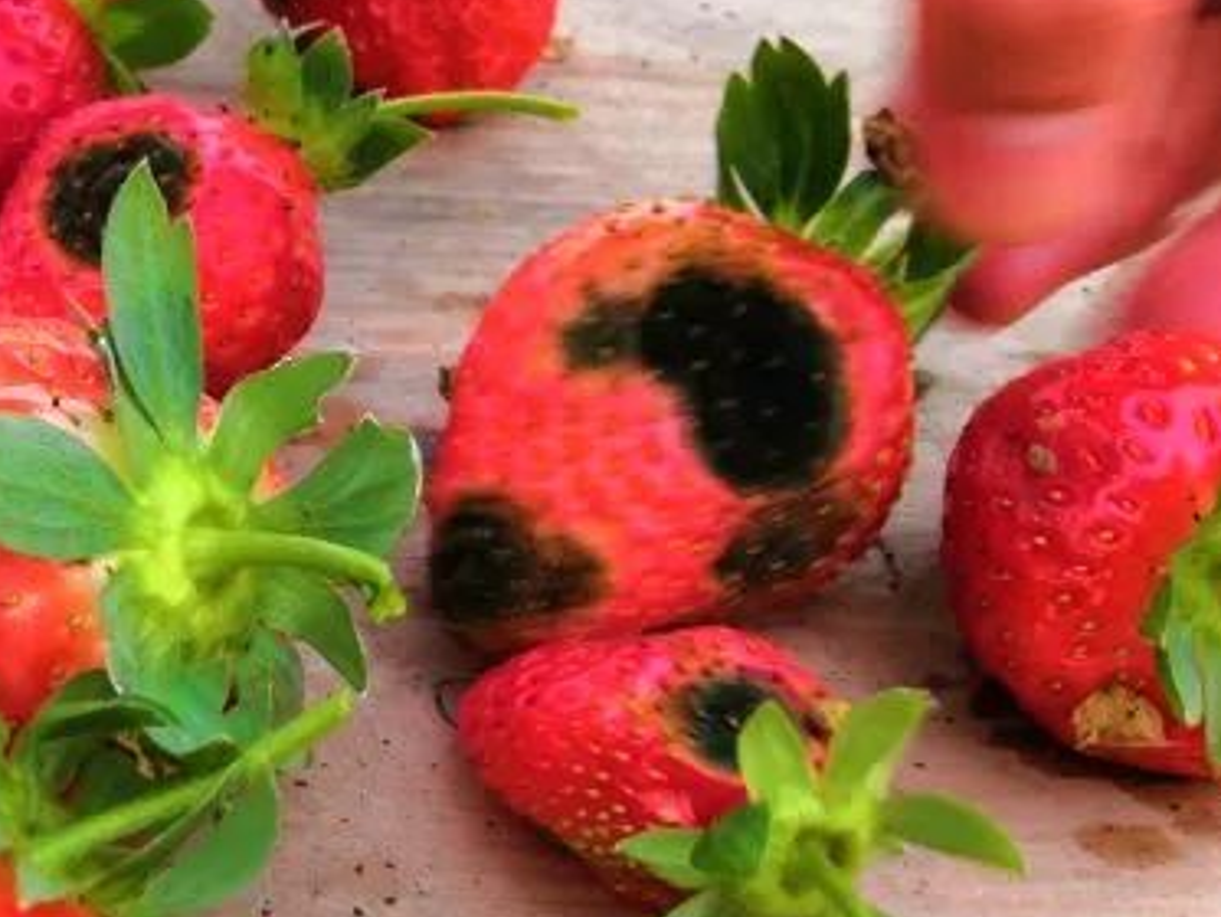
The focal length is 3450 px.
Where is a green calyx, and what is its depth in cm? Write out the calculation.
Location: (194, 502)
Edges: (103, 234), (351, 686)
Size in pixels = √((351 - 103)² + (686 - 234)²) = 516 px
Actual size ≈ 3.6 cm
Distance = focal length × actual size / size in pixels = 3450 × 3.6 / 516 = 24.1 cm
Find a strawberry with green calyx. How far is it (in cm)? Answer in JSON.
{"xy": [217, 191], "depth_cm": 29.6}
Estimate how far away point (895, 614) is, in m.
0.298
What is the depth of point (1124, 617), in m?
0.270
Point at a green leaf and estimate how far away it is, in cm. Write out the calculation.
Location: (152, 312)
Edges: (135, 168), (171, 450)
Size in pixels = √((171 - 135)² + (450 - 168)²) = 284 px
Actual size ≈ 2.0 cm
Distance = focal length × actual size / size in pixels = 3450 × 2.0 / 284 = 24.3 cm
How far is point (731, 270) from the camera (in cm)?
27.6
